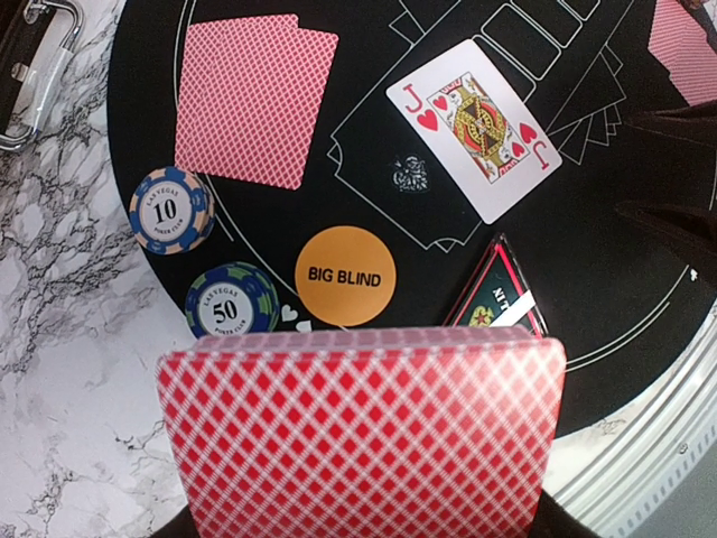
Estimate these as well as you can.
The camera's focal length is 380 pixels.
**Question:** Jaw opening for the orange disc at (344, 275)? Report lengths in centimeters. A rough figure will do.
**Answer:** 5 centimeters

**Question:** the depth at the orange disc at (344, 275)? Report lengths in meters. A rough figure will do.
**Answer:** 0.18 meters

